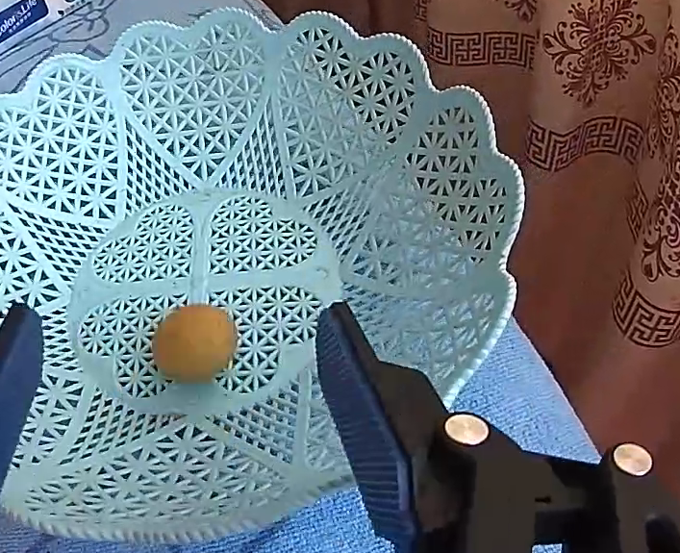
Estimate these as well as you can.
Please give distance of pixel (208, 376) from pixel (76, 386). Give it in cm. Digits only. 4.9
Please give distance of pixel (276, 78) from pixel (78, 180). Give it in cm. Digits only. 9.7
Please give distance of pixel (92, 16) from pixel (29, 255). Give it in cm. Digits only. 23.4
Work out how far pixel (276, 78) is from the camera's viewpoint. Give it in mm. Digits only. 242
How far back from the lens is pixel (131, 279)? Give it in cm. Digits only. 21.7
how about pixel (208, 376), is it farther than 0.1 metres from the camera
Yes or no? Yes.
